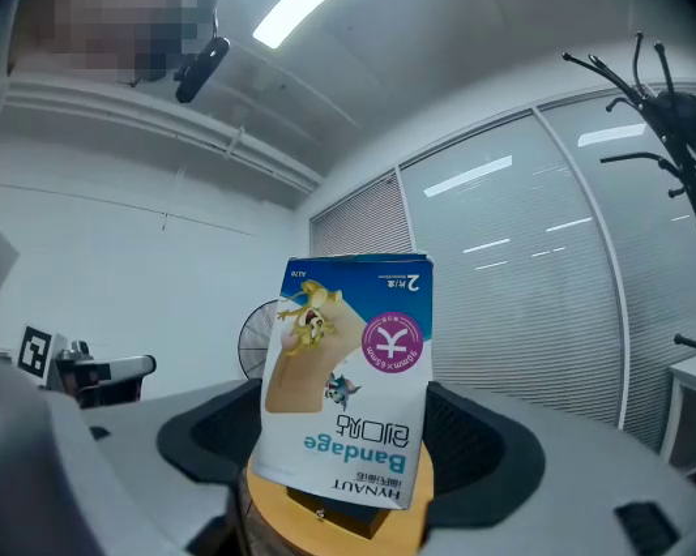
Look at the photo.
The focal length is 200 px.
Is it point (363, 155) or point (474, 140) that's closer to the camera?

Point (474, 140)

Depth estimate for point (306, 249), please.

210 centimetres

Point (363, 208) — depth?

166 centimetres

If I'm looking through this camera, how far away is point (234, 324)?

155 centimetres

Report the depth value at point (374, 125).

169 centimetres

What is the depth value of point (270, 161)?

173 centimetres

